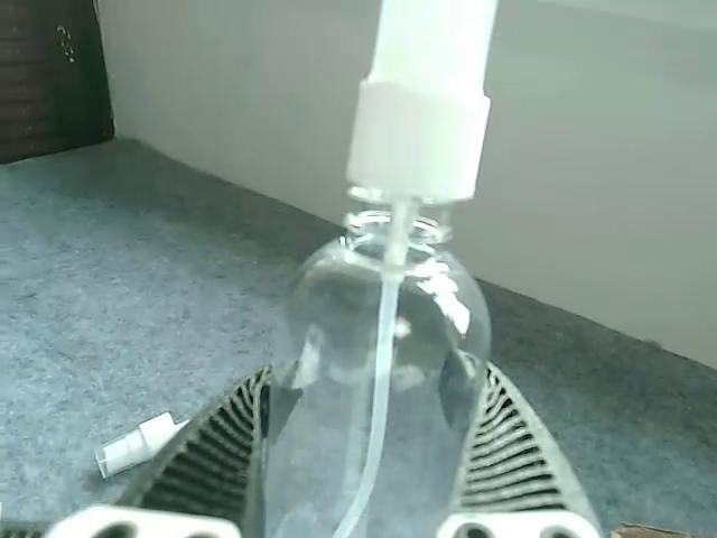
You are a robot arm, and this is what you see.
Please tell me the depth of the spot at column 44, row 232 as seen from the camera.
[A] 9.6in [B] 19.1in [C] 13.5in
B
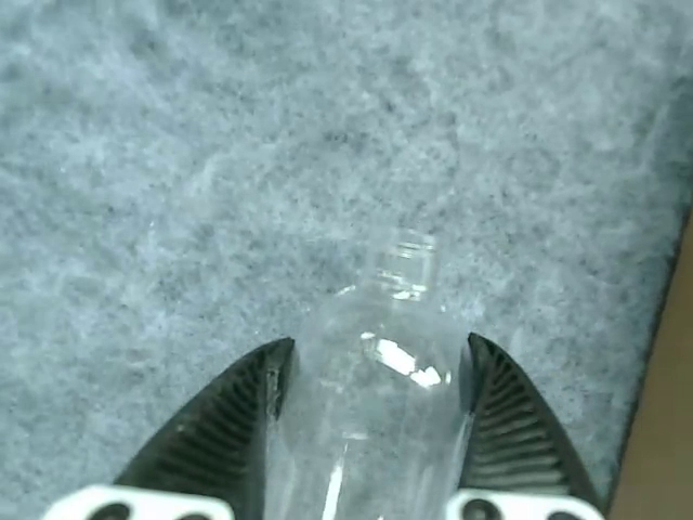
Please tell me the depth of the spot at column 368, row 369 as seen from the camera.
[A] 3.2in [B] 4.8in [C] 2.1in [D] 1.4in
B
